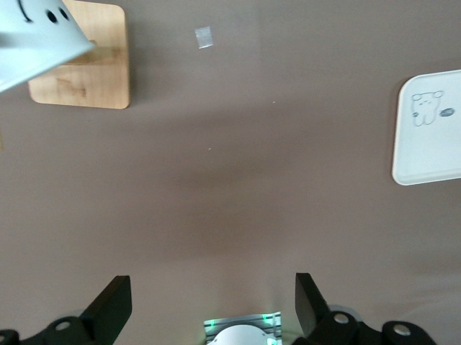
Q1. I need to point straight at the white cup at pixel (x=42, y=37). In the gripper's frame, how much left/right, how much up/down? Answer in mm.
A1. It's 137 mm left and 164 mm up in the gripper's frame.

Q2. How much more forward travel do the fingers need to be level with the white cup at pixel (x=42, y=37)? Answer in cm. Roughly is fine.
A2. That'd be 6 cm.

